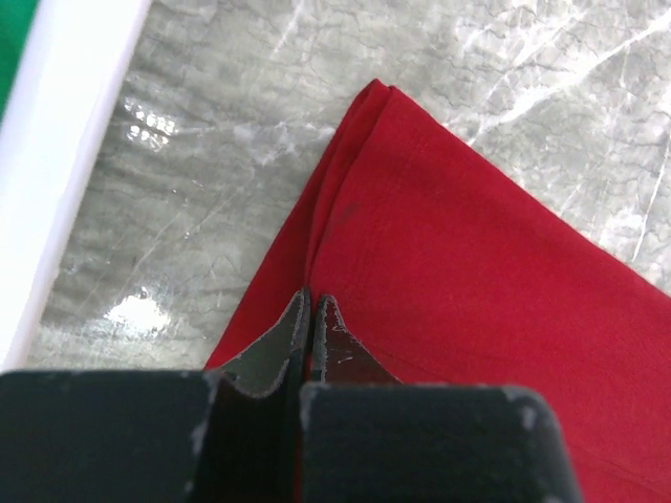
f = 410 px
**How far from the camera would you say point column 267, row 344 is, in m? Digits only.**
0.095

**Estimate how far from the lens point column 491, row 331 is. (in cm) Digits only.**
22.4

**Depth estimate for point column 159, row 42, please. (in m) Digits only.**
0.156

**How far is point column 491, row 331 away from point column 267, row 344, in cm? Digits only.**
16.5

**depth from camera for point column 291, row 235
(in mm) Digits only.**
183

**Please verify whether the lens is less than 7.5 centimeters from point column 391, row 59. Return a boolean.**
False

